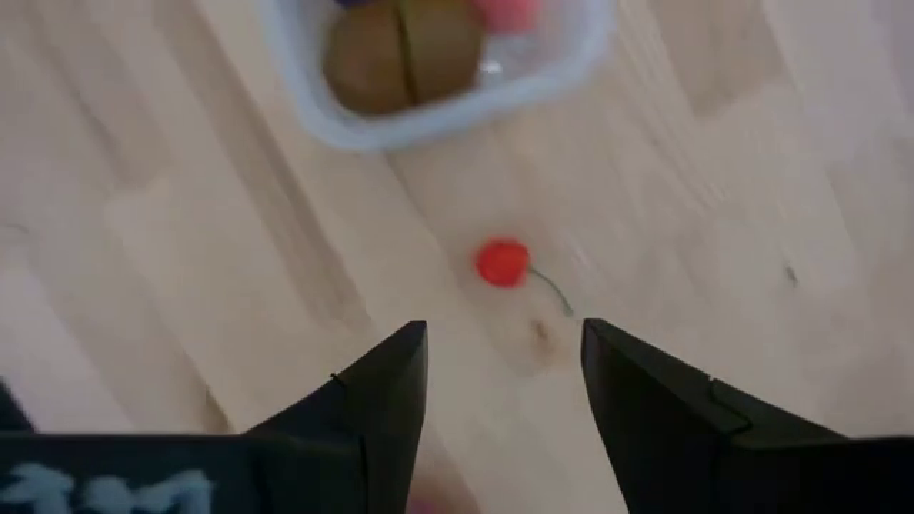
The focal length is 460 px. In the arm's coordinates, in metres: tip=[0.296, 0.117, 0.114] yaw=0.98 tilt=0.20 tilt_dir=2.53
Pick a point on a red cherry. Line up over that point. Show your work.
Red cherry: at (501, 263)
Spot straight below the gripper: (480, 259)
Offset right in the image ≈ 0.010 m
Offset up in the image ≈ -0.001 m
Image right, in the arm's axes = (cos(yaw), sin(yaw)) = (cos(0.98), sin(0.98)) = (0.557, 0.830)
Image up, in the arm's axes = (-sin(yaw), cos(yaw)) = (-0.830, 0.557)
Move = offset right * image right + offset up * image up = 0.010 * (0.557, 0.830) + (-0.001) * (-0.830, 0.557) = (0.006, 0.008) m
New position = tip + move = (0.296, 0.117) + (0.006, 0.008) = (0.302, 0.125) m
Distance to move = sqrt(0.006^2 + 0.008^2) = 0.010 m
Lined up already (within 0.02 m)? 0.010 < 0.02, so yes
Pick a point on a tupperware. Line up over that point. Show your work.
Tupperware: at (429, 112)
Spot straight below the gripper: (480, 259)
Offset right in the image ≈ -0.022 m
Offset up in the image ≈ 0.063 m
Image right, in the arm's axes = (cos(yaw), sin(yaw)) = (cos(0.98), sin(0.98)) = (0.557, 0.830)
Image up, in the arm's axes = (-sin(yaw), cos(yaw)) = (-0.830, 0.557)
Move = offset right * image right + offset up * image up = -0.022 * (0.557, 0.830) + 0.063 * (-0.830, 0.557) = (-0.065, 0.017) m
New position = tip + move = (0.296, 0.117) + (-0.065, 0.017) = (0.231, 0.134) m
Distance to move = sqrt((-0.065)^2 + 0.017^2) = 0.067 m
Lined up already (within 0.02 m)? 0.067 >= 0.02, so no
